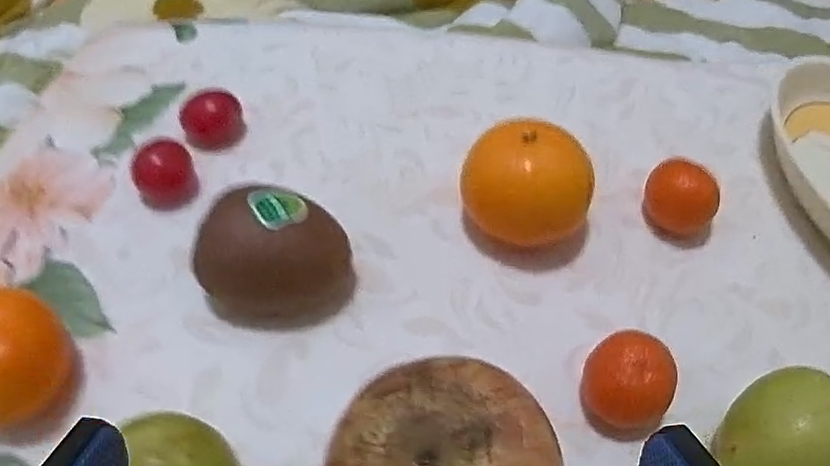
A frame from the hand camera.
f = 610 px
Query: From the camera's view, is the claim 'the brown fruit at (442, 465) is not right of the brown kiwi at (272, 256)' mistaken?
Result: Yes.
Query: Sweeping a vertical line from the image's left edge toward its right, would it reach the brown kiwi before the brown fruit at (442, 465)?
Result: Yes.
Query: Suppose you list the objects from nearest to farthest relative to the camera. Is the brown kiwi listed earlier than the brown fruit at (442, 465)?
Result: No.
